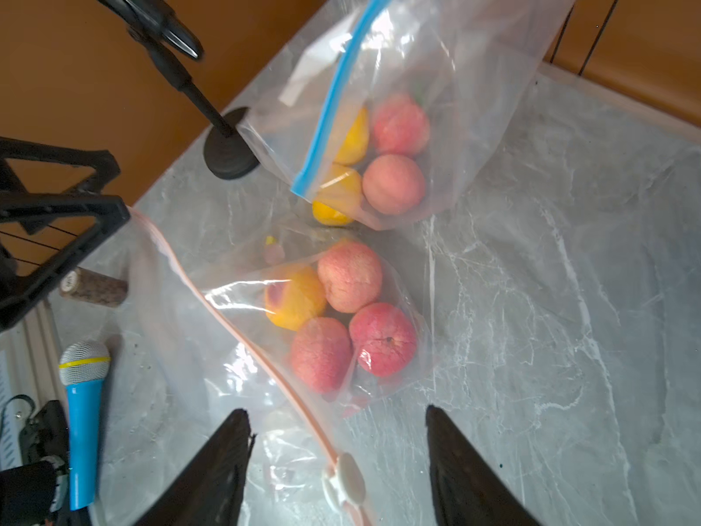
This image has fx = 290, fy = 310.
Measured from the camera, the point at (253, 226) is 39.5 centimeters away.
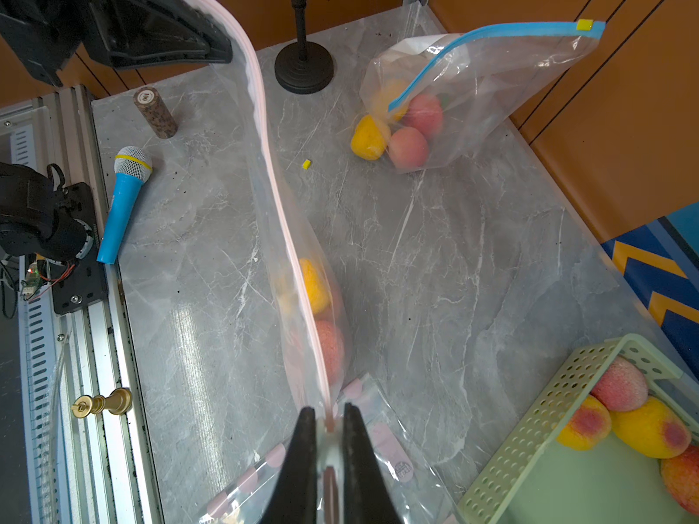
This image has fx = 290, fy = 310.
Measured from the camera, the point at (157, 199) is 46.6 centimeters away.
